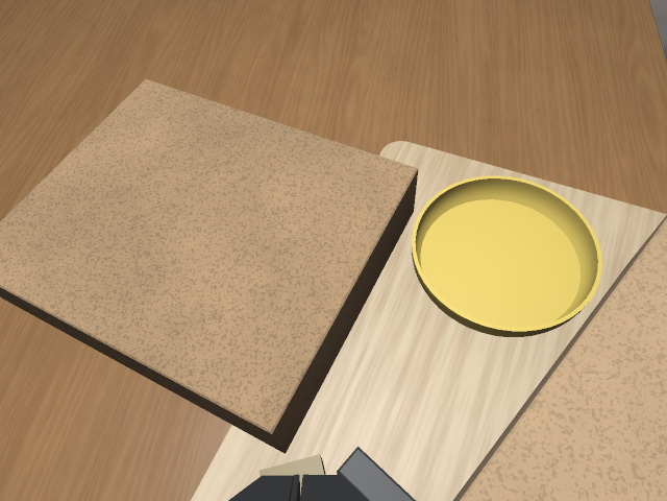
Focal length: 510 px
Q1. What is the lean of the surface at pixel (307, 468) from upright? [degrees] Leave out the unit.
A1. 90

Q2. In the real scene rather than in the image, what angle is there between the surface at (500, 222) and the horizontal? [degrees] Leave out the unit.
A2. 0

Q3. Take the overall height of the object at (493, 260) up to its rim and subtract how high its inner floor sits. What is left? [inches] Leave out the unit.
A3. 0.6

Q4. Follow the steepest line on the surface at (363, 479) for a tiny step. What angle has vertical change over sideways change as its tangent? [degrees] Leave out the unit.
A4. 0

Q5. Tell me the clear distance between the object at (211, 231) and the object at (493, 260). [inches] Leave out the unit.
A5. 0.3

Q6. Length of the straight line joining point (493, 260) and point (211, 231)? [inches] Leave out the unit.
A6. 5.9

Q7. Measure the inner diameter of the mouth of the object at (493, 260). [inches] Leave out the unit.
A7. 3.6

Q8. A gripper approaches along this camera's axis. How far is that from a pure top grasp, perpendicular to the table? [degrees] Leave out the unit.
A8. 33

